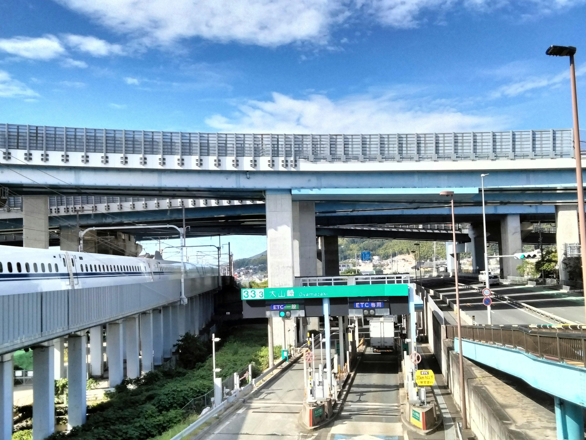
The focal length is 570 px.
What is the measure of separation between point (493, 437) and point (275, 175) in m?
28.9

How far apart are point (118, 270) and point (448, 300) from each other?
2717 cm

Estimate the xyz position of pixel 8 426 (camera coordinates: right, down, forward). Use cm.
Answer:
(-995, 721, 1967)

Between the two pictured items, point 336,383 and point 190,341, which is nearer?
point 336,383

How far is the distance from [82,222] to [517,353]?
52.6m

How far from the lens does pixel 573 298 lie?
45698 millimetres

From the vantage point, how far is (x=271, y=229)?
144ft

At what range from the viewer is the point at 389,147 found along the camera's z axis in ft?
142

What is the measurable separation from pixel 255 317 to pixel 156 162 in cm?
1528

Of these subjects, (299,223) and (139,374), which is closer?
(139,374)

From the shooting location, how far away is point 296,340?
4880 cm

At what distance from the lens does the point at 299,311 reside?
3106 cm

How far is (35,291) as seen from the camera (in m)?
23.6

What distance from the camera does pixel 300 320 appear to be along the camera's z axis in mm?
48940

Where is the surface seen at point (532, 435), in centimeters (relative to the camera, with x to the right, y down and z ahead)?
(753, 677, 1799)

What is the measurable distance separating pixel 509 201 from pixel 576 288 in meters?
12.0

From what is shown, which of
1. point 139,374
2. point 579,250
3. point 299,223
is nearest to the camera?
point 139,374

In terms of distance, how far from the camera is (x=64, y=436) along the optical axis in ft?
74.1

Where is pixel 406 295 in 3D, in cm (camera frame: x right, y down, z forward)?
(603, 404, 3038)

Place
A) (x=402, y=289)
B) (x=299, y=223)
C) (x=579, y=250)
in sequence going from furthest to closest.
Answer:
(x=579, y=250) → (x=299, y=223) → (x=402, y=289)

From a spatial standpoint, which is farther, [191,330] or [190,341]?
[191,330]

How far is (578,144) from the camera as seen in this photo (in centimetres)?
1221

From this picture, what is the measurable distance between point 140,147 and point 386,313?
21.8m
